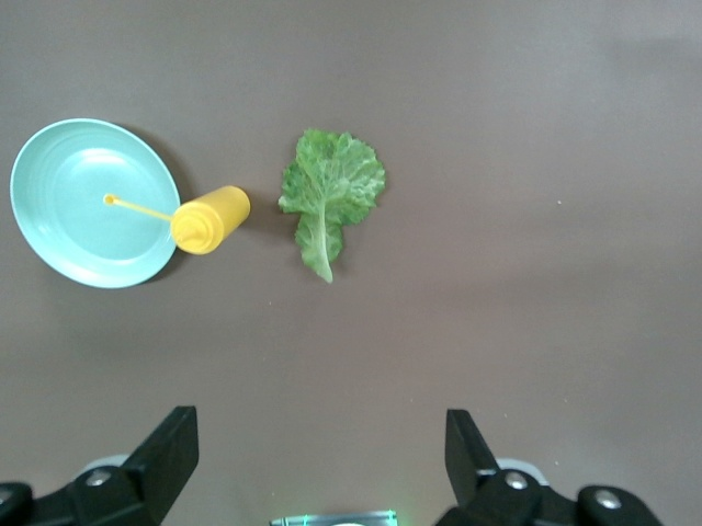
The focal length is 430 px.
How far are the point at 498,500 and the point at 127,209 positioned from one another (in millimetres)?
533

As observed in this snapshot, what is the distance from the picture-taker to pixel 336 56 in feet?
1.535

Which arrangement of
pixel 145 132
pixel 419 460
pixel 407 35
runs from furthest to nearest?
pixel 419 460 > pixel 145 132 > pixel 407 35

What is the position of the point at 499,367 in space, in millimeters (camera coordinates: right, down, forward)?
(200, 141, 579)

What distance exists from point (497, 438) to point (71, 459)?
24.90 inches

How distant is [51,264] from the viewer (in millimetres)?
512

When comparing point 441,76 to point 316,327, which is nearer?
point 441,76

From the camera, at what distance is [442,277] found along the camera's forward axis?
21.36 inches

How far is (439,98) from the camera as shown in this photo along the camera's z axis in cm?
48.0

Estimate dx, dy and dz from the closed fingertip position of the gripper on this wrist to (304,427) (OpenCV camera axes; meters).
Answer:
(-0.060, 0.175, 0.446)

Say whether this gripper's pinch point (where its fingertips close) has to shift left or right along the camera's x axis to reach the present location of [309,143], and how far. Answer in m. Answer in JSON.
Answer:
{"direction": "left", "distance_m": 0.038}

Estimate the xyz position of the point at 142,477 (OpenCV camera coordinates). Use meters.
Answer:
(-0.057, 0.057, 0.113)

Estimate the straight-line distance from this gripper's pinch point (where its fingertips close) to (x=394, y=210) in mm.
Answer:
381

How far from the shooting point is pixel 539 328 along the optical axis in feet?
1.843

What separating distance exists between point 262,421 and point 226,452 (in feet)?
0.259

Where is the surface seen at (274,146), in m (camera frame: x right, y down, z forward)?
(-0.092, -0.139, 0.497)

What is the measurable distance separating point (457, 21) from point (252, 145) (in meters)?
0.265

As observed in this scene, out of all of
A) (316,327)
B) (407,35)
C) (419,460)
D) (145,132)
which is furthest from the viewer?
(419,460)

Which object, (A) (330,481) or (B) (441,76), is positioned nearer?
(B) (441,76)

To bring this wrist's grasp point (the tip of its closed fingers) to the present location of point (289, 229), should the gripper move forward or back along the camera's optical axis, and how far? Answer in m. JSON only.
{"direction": "forward", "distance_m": 0.362}

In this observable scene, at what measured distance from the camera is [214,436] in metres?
0.616

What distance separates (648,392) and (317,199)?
531 millimetres

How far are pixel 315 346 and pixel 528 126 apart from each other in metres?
0.380

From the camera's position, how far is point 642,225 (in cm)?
52.1

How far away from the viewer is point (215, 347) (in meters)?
0.574

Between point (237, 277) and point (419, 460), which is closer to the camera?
point (237, 277)

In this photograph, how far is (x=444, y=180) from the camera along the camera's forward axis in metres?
0.507
